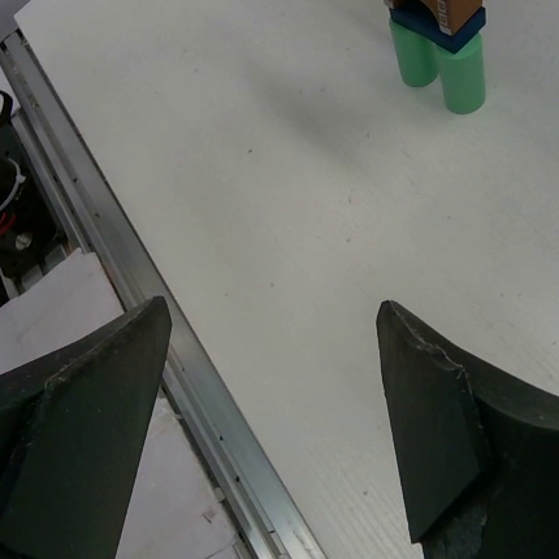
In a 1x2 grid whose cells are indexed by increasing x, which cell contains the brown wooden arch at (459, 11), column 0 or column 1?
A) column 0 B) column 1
B)
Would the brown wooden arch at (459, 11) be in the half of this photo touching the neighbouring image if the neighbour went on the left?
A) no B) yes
A)
